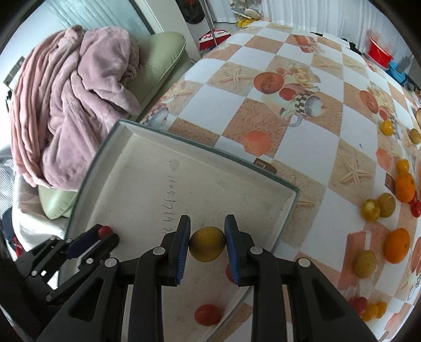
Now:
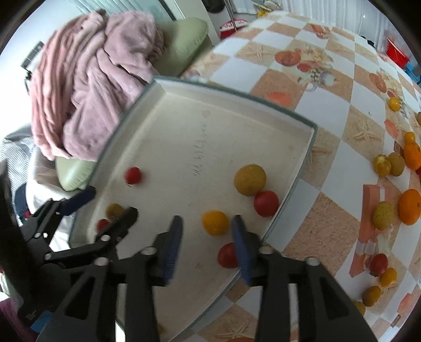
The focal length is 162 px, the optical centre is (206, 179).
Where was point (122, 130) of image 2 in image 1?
[90, 181]
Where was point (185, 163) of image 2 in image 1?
[156, 224]
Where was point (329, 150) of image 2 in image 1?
[312, 203]
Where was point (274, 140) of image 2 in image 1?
[250, 198]
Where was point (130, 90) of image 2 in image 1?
[105, 118]
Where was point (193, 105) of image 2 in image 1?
[160, 153]
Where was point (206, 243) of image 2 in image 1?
[184, 301]
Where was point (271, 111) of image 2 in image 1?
[246, 170]
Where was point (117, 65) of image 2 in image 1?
[90, 90]
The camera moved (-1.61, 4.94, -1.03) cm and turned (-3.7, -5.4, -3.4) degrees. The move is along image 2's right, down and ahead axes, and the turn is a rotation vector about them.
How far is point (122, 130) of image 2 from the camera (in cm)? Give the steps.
Match in image 1: (90, 181)
Lens distortion: too large to triangulate
Estimated depth: about 19.1 cm
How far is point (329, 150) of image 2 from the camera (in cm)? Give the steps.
Match in image 1: (312, 203)
Lens distortion: too large to triangulate
Estimated depth: about 12.8 cm
